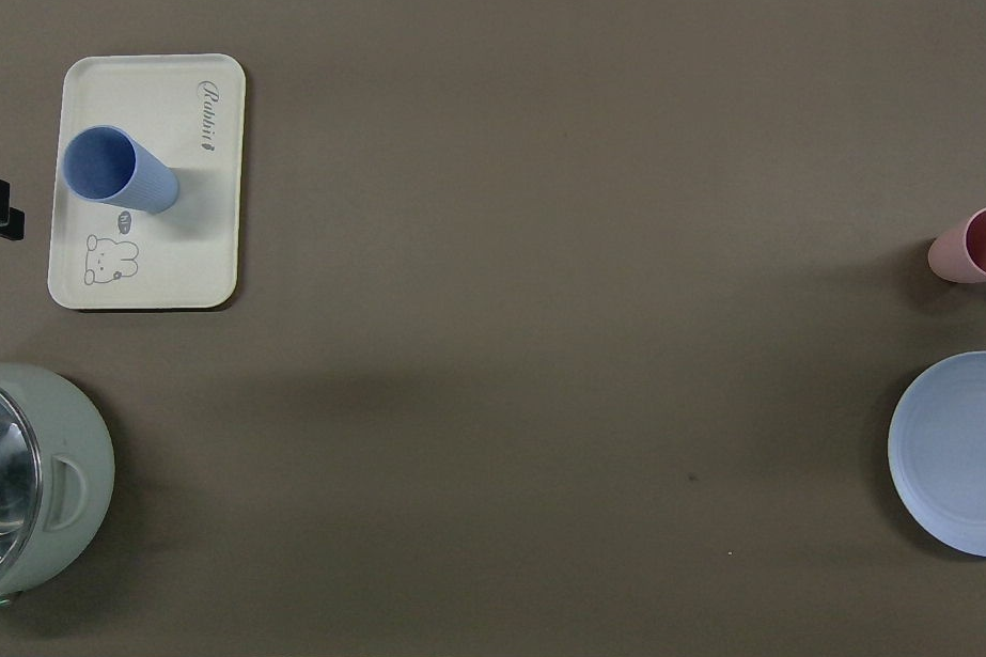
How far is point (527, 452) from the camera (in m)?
0.840
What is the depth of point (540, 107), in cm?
88.6
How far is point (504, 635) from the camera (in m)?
0.813
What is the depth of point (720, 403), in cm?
84.4
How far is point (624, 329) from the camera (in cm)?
85.1
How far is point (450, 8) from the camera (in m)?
0.891
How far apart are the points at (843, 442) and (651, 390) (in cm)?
22.8
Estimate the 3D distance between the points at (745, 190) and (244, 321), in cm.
60.9
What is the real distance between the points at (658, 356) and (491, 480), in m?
0.239
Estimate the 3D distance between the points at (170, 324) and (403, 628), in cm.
43.9
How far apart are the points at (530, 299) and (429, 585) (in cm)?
34.0
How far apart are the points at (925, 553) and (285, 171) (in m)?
0.859
